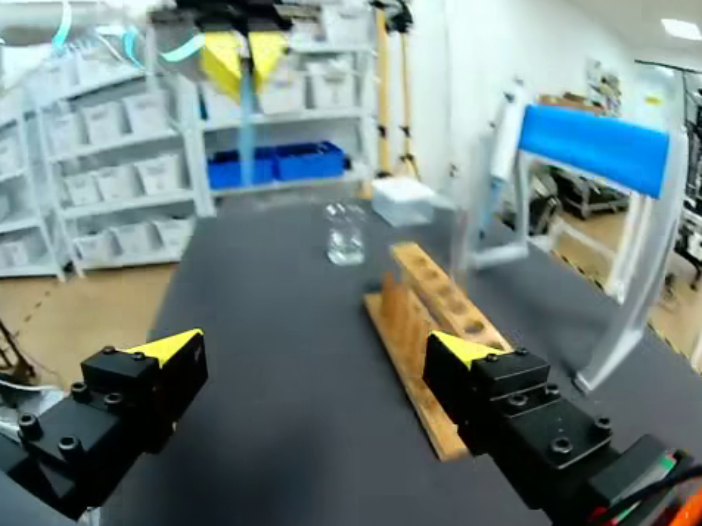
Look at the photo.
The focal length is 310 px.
Give an estimate of the distance between the surface at x=75, y=379 and the surface at x=524, y=285.
a) 912 mm
b) 1763 mm
c) 3411 mm
b
Checking: how far is the surface at x=443, y=208 from the surface at x=61, y=335?
a) 1203 mm
b) 2060 mm
b
I'd like to know the distance between the surface at x=493, y=46 and the surface at x=561, y=280.
a) 4472 mm
b) 1890 mm
c) 2907 mm
d) 1229 mm
c
